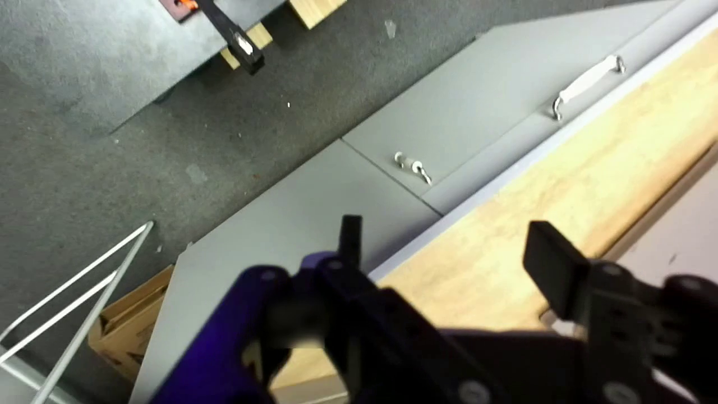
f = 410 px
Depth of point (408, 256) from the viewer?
27.7 inches
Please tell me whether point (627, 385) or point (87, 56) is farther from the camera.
Point (87, 56)
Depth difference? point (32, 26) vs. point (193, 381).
15.4 inches
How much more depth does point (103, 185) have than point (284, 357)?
55.8 inches
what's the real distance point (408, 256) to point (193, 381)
25.1 inches
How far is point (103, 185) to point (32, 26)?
48.1 inches
